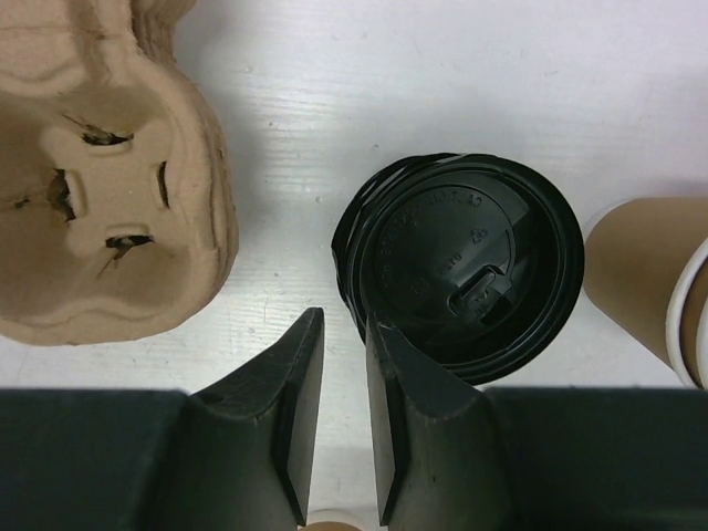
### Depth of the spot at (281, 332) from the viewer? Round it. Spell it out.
Twenty-four centimetres.

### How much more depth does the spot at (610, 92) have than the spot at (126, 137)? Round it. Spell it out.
Three centimetres.

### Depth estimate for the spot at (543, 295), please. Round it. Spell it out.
Eighteen centimetres.

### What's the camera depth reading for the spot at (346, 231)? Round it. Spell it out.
Eighteen centimetres.

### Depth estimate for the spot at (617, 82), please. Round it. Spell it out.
Twenty-two centimetres.

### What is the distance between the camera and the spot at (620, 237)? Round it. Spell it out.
Twenty centimetres.

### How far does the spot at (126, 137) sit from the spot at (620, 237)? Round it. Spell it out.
Twenty-three centimetres.

